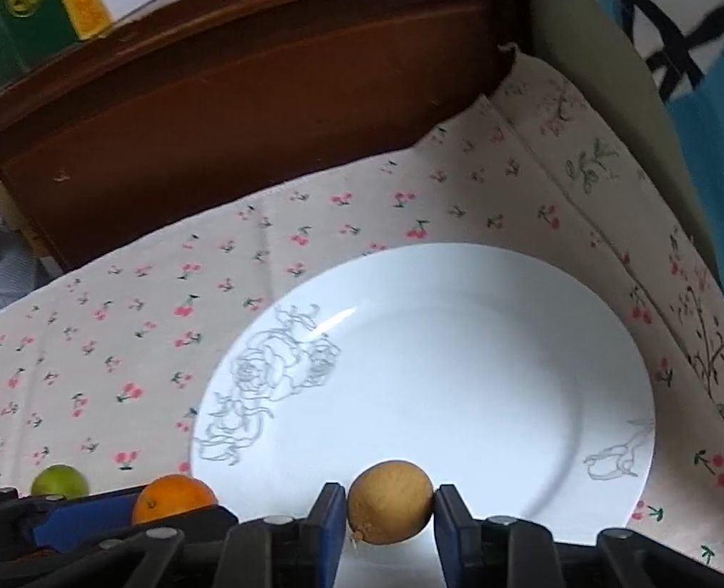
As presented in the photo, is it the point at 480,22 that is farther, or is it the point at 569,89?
the point at 480,22

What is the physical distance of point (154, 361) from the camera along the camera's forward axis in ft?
1.003

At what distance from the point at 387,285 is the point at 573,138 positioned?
0.127 m

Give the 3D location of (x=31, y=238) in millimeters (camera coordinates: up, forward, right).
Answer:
(89, 615, -440)

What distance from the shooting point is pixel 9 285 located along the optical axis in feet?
2.050

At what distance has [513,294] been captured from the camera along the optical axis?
0.857ft

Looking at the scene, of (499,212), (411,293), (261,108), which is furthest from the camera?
(261,108)

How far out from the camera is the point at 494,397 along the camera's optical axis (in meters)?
0.227

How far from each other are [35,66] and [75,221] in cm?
16.1

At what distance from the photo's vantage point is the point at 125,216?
44.7cm

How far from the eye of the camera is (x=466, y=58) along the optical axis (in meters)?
0.354

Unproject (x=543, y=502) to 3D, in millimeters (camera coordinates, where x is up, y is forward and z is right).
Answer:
(-78, 183, 69)

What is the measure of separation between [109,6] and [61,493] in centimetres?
35.6

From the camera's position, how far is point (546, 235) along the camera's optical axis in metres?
0.277

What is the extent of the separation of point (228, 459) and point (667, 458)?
0.625 feet

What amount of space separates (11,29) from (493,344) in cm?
40.8

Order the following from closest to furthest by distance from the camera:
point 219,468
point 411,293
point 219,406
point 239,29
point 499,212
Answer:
1. point 219,468
2. point 219,406
3. point 411,293
4. point 499,212
5. point 239,29

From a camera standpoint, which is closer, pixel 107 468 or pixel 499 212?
pixel 107 468

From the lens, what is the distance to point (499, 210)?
31.3cm

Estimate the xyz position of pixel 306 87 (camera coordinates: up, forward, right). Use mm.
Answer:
(153, 373, -42)

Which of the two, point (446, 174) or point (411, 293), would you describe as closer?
point (411, 293)

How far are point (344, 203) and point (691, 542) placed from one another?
29.5 cm

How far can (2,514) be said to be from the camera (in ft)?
0.487
